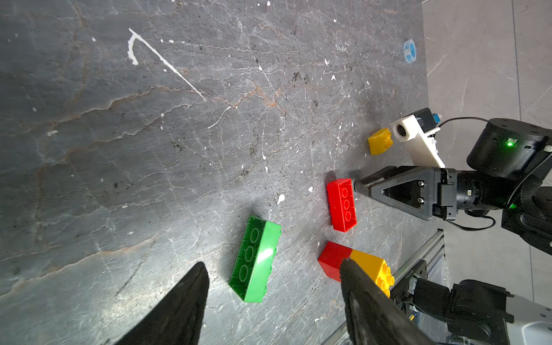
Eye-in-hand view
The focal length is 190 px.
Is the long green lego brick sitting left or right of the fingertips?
left
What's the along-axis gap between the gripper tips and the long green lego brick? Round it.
5 cm
